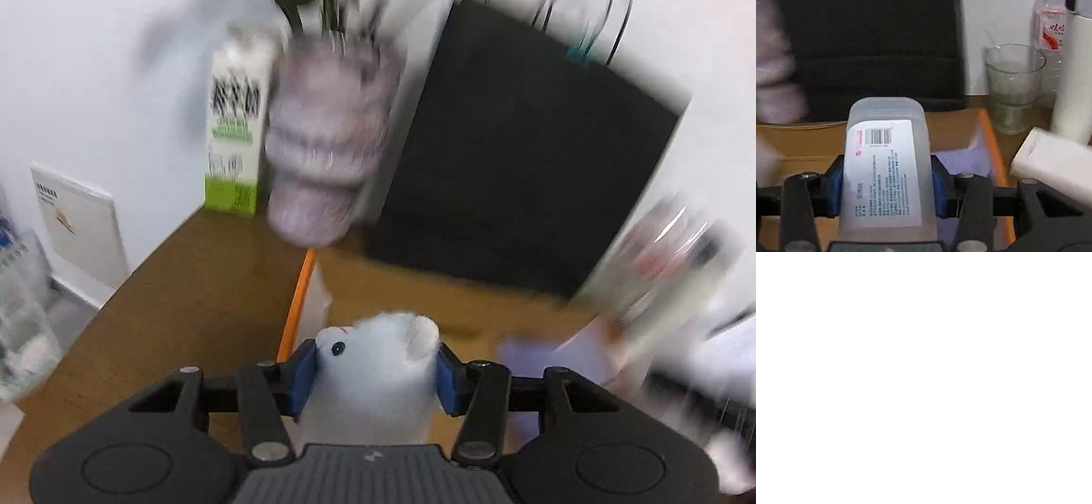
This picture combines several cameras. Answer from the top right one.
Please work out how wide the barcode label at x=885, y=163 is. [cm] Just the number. 2.9
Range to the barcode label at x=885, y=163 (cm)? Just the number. 11.7
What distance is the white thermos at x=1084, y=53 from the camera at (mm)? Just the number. 269
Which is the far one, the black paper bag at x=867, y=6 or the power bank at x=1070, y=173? black paper bag
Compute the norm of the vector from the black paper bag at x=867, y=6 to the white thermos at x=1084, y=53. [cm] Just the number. 26.5
